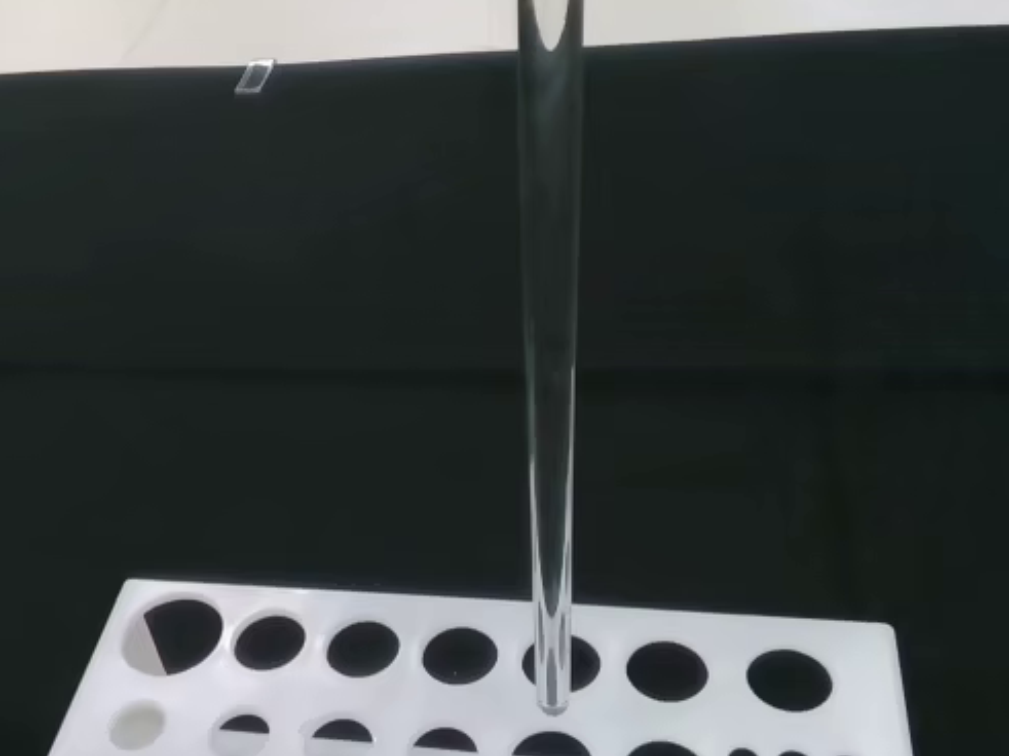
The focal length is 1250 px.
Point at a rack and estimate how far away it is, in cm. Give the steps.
Location: (845, 668)
Edge pixels: (62, 722), (907, 722)
Size in pixels = 907 − 62 = 845 px
Real size ≈ 22.4 cm
Distance from the camera = focal length × real size / size in pixels = 1250 × 22.4 / 845 = 33.1 cm
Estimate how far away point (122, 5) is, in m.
2.654
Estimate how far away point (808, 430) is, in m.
0.531
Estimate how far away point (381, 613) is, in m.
0.369
